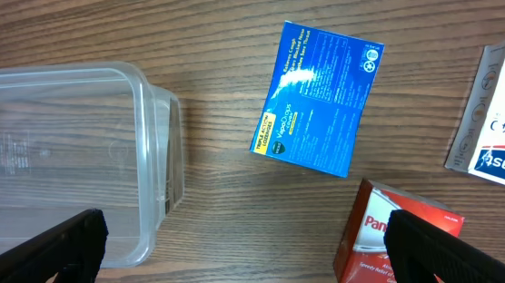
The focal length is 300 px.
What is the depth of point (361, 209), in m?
0.241
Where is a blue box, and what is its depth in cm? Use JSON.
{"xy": [328, 61], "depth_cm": 23.7}
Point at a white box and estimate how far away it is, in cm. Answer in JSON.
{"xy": [491, 154], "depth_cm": 21.2}
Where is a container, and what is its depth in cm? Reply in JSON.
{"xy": [67, 145], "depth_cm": 30.1}
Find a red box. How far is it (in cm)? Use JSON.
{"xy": [362, 260], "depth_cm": 23.2}
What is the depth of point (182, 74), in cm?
28.5
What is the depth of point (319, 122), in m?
0.237
